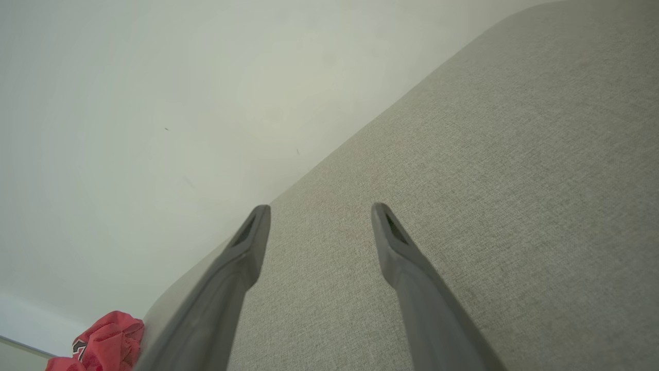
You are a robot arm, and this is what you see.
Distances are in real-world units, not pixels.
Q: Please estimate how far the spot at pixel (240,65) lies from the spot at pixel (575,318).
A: around 602 millimeters
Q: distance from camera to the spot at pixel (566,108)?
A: around 188 millimeters
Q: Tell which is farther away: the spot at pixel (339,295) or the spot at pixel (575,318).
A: the spot at pixel (339,295)
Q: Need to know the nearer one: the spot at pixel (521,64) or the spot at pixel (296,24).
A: the spot at pixel (521,64)
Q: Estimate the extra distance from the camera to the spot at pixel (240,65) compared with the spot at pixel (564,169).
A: around 345 millimeters
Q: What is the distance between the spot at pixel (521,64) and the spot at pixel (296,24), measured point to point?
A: around 399 millimeters
